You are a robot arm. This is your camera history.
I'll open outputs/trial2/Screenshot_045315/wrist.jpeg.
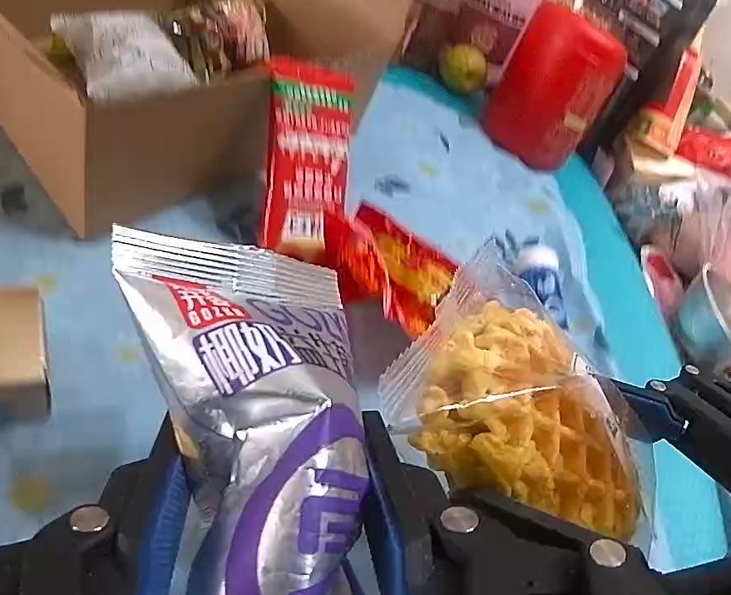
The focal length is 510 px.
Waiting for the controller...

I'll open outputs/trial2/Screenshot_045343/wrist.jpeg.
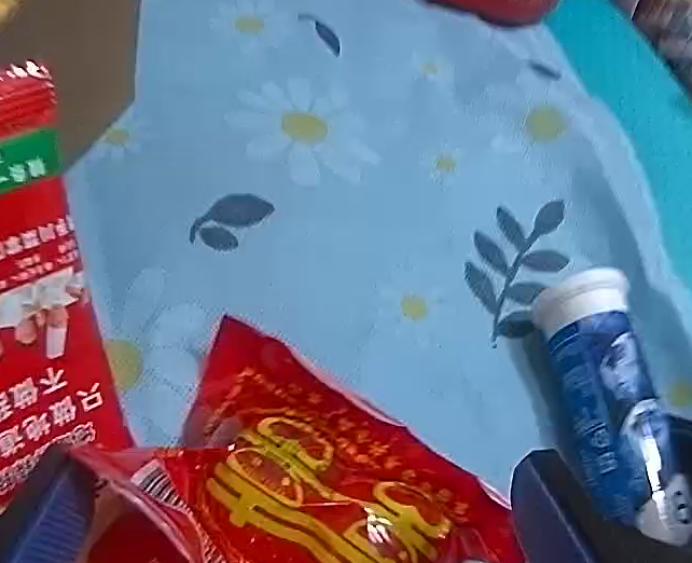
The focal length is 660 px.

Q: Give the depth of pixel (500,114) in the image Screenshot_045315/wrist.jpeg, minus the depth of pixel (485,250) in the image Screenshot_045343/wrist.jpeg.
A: 23.4 centimetres.
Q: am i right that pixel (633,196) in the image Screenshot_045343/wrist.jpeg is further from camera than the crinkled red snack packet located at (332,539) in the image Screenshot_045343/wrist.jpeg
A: Yes.
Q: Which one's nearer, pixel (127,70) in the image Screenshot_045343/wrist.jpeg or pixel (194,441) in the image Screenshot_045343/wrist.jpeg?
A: Pixel (194,441) in the image Screenshot_045343/wrist.jpeg.
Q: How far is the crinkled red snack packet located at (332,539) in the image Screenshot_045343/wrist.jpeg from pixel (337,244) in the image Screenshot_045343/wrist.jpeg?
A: 10.1 centimetres.
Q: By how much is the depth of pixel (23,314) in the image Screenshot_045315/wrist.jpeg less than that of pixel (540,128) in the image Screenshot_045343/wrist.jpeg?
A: 10.4 centimetres.
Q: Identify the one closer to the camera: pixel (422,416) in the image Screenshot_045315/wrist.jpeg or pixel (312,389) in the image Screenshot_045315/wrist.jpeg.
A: Pixel (312,389) in the image Screenshot_045315/wrist.jpeg.
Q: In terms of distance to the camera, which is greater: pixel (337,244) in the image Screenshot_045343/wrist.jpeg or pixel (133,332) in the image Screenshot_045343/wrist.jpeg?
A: Pixel (337,244) in the image Screenshot_045343/wrist.jpeg.
